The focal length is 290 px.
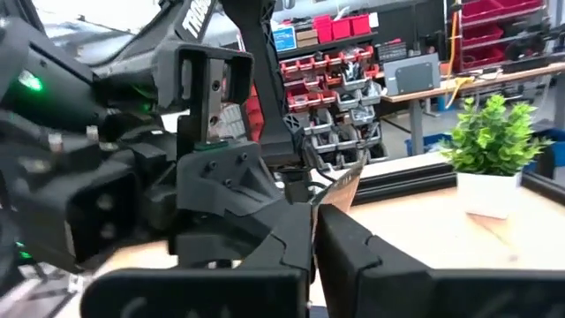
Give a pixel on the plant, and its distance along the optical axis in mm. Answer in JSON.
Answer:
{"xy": [490, 145], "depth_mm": 361}

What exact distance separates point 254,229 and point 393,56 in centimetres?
362.1

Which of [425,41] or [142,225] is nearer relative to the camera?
[142,225]

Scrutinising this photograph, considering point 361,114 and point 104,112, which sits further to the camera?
point 361,114

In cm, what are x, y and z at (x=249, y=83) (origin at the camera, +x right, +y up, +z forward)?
(-2.1, 4.7, 17.6)

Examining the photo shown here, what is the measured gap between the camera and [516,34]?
293.0 centimetres

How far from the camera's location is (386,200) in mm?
507

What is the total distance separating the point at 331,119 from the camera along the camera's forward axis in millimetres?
2042

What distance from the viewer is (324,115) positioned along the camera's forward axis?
6.636 ft

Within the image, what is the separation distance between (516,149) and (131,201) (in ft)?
1.36

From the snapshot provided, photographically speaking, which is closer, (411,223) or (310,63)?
(411,223)

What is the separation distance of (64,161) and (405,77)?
6.781 feet

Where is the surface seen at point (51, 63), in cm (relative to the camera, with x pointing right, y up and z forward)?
(-14.0, 5.8, 16.9)

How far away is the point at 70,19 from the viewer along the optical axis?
338.6 centimetres

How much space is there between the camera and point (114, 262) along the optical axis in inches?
19.44

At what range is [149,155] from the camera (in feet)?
0.55

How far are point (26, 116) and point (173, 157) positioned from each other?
0.267ft

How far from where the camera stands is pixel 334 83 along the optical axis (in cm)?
194.1
